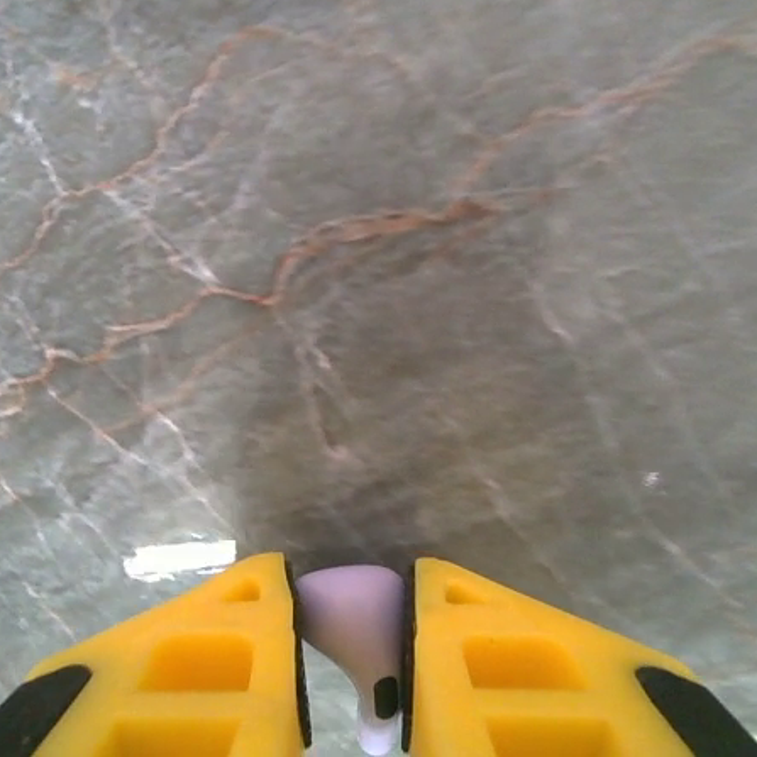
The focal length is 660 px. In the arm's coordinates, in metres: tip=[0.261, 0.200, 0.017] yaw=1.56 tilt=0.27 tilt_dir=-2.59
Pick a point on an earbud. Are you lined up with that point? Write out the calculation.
Earbud: pixel (353, 613)
Spot straight below the gripper: (363, 594)
Gap right in the image ≈ -0.001 m
Gap up in the image ≈ -0.001 m
Image right, in the arm's axes = (cos(yaw), sin(yaw)) = (cos(1.56), sin(1.56)) = (0.011, 1.000)
Image up, in the arm's axes = (-sin(yaw), cos(yaw)) = (-1.000, 0.011)
Move = gap right · image right + gap up · image up = -0.001 · (0.011, 1.000) + (-0.001) · (-1.000, 0.011) = (0.001, -0.001) m
New position = tip + move = (0.261, 0.200) + (0.001, -0.001) = (0.262, 0.199) m
Distance to move = √(0.001² + (-0.001)²) = 0.001 m
Lined up (within 0.02 m)? 0.001 < 0.02, so yes
